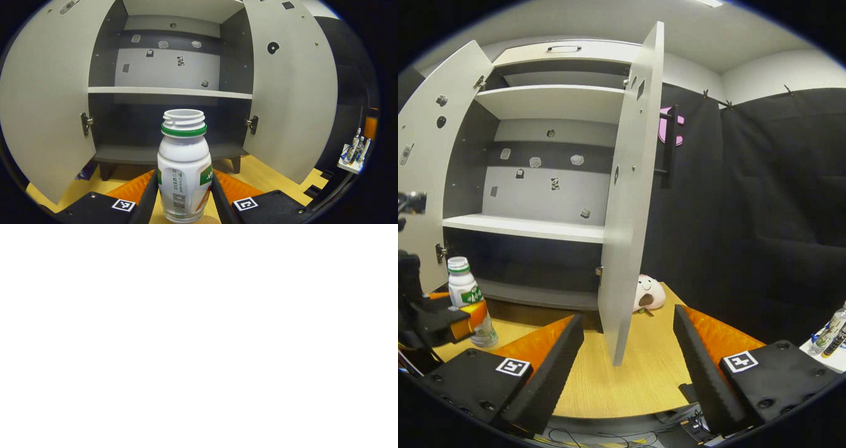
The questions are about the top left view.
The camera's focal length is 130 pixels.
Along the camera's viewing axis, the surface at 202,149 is 0.095 metres out.
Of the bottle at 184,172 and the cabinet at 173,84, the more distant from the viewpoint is the cabinet.
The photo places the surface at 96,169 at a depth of 0.306 metres.
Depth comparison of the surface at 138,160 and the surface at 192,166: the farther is the surface at 138,160.
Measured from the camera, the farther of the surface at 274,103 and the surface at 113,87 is the surface at 274,103.
